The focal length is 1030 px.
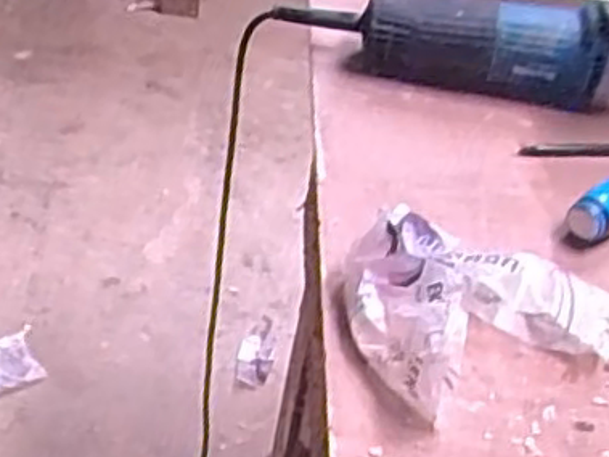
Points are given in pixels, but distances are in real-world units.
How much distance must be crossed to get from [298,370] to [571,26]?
54.9 centimetres

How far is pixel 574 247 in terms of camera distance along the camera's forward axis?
723mm

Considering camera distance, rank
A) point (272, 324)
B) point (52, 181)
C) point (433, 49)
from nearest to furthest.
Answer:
point (433, 49) < point (272, 324) < point (52, 181)

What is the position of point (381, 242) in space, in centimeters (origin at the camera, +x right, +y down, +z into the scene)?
(4.7, 0.9, 63.6)

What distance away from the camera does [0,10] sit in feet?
7.88

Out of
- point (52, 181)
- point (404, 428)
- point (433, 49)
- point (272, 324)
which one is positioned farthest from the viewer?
point (52, 181)

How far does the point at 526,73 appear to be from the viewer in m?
0.80

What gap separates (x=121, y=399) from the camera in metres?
1.65

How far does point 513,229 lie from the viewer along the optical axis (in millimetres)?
734

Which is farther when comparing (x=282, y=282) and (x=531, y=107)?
(x=282, y=282)

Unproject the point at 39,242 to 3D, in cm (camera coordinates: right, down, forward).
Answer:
(-48.7, 2.5, 188.4)

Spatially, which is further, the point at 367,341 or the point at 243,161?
the point at 243,161

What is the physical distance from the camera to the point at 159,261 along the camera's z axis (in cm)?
187.7

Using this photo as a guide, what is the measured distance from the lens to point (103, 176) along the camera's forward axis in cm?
199.1

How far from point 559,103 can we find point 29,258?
1.25 m

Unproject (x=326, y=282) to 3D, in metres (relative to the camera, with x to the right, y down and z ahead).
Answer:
(0.014, 0.035, 0.664)

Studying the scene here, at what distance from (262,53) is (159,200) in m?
0.48

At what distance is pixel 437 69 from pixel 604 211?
7.46 inches

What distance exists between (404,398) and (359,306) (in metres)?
0.07

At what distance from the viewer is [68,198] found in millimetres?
1942

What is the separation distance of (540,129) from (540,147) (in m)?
0.02

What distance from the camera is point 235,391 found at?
168.4cm

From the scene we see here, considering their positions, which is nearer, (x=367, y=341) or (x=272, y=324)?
(x=367, y=341)
